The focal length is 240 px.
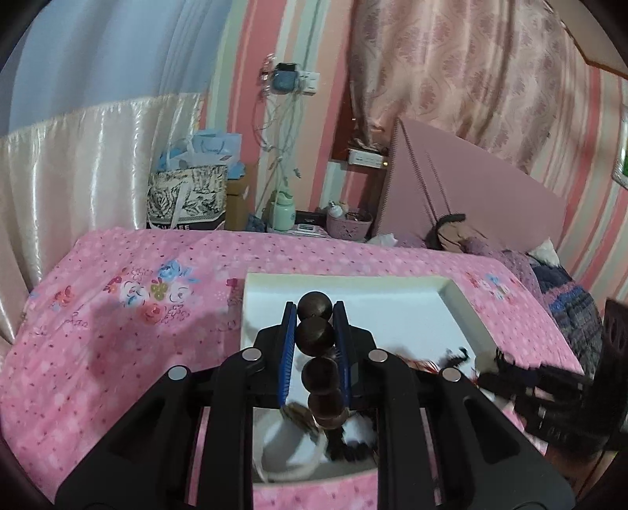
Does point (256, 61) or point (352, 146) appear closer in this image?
point (256, 61)

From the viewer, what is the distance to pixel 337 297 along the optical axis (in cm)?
32.6

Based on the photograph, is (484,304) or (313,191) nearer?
(484,304)

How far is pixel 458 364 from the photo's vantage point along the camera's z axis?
0.813 ft

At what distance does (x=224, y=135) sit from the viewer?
32.32 inches

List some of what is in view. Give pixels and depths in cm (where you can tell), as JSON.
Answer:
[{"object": "dark wooden bead bracelet", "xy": [316, 334]}, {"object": "doll", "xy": [455, 235], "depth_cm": 98.9}, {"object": "pink headboard", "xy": [471, 181], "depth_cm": 99.1}, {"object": "basket", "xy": [347, 228], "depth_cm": 104.0}, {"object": "bottle", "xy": [283, 212], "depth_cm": 100.1}, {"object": "white tray", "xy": [451, 292], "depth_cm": 35.5}]

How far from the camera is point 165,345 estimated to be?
0.695 feet

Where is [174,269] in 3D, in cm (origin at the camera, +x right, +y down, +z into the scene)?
(-19.1, 2.5, 29.3)

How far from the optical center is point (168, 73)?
365mm

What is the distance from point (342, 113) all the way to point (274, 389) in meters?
1.005

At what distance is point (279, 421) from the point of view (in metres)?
0.180

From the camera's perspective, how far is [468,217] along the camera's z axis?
106.4cm

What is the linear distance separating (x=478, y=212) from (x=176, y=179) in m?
1.336

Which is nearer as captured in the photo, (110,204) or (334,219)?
(110,204)

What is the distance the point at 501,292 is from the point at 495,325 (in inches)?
5.19

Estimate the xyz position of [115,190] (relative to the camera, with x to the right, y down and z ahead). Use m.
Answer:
(-0.400, -0.123, 0.356)

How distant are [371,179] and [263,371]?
1.070m

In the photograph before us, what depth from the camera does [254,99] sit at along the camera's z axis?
795mm
